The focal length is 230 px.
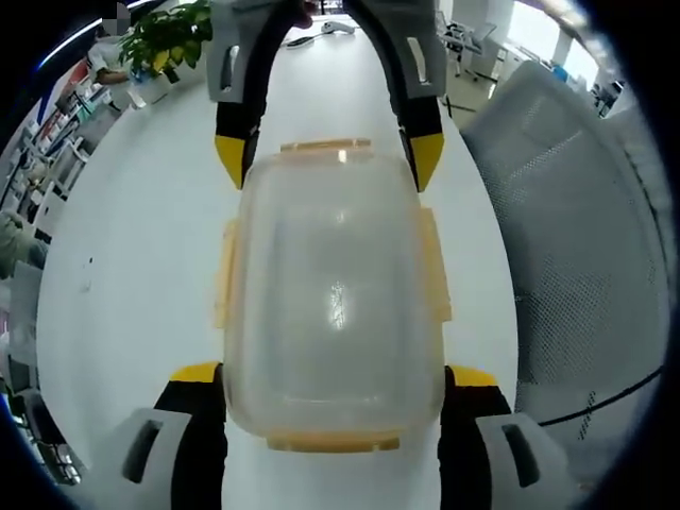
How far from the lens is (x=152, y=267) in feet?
0.651

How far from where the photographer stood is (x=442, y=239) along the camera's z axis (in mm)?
191

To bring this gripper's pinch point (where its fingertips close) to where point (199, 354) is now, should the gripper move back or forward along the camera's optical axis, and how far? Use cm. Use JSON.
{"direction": "forward", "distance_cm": 4.0}

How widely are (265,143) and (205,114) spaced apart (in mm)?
220

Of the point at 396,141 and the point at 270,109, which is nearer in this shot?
the point at 396,141

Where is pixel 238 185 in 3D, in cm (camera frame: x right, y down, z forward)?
(-6.7, -5.2, 13.5)

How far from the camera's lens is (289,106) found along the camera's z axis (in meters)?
0.279

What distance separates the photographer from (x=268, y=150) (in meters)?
0.243

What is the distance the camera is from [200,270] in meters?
0.193

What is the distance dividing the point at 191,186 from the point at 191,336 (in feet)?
0.614

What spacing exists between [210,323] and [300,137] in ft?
0.764

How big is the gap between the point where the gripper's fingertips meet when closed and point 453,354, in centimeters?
10.5

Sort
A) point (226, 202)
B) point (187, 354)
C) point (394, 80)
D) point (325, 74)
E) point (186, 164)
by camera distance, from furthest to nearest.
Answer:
1. point (325, 74)
2. point (186, 164)
3. point (226, 202)
4. point (187, 354)
5. point (394, 80)

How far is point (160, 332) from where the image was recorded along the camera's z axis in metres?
0.172

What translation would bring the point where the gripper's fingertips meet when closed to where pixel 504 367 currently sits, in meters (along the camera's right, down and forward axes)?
(0.154, 0.045, 0.021)

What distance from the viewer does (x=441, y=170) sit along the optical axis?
0.219m

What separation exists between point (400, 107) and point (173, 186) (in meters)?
0.302

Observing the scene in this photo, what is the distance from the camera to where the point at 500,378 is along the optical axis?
0.142 meters

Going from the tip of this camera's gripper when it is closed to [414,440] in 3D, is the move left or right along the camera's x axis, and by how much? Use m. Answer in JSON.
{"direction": "right", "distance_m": 0.066}

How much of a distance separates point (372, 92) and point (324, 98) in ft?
0.257

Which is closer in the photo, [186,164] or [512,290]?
[512,290]

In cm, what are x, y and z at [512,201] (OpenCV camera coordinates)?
(21.0, -7.3, 20.1)

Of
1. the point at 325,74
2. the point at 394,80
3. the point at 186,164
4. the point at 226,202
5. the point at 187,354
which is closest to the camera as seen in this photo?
the point at 394,80

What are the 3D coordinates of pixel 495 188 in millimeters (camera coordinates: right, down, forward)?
(201, -94, 223)

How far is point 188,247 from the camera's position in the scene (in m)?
0.203

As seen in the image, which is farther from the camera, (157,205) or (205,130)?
(205,130)

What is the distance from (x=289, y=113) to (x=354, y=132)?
0.363ft
